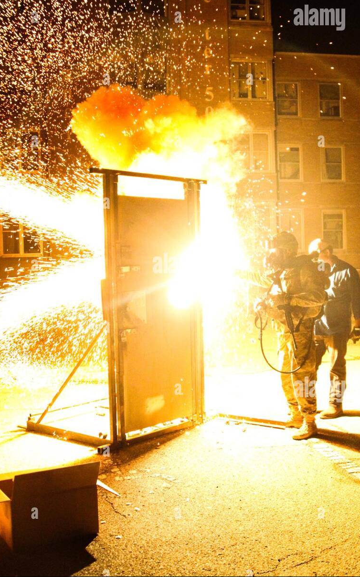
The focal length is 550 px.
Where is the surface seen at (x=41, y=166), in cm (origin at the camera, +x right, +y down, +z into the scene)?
(-497, -438, 1967)

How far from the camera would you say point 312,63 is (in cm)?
2630

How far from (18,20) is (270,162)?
11844 millimetres

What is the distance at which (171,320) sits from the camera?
610 cm

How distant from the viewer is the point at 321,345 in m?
7.01

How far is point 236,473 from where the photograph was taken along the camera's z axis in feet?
15.8

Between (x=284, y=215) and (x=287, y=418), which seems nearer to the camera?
(x=287, y=418)

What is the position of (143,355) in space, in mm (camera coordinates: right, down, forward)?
(-383, 702, 5757)

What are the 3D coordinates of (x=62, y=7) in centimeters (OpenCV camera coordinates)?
(-481, -1147, 2243)

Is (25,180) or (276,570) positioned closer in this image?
(276,570)

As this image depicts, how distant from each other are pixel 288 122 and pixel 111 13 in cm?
947

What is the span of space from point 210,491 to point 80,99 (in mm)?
17658

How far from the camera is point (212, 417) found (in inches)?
260

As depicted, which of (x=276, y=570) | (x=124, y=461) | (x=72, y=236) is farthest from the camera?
(x=72, y=236)

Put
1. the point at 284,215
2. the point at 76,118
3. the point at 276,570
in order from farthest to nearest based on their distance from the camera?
the point at 284,215 > the point at 76,118 > the point at 276,570

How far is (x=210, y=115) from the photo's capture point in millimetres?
22638

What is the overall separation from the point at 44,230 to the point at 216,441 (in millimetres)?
16440

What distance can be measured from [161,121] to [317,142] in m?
18.0

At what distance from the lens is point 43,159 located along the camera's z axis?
19.4m

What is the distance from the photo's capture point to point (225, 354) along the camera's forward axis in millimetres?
11402

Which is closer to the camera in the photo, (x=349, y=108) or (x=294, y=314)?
(x=294, y=314)

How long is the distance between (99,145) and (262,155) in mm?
18192

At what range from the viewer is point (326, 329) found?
6759mm
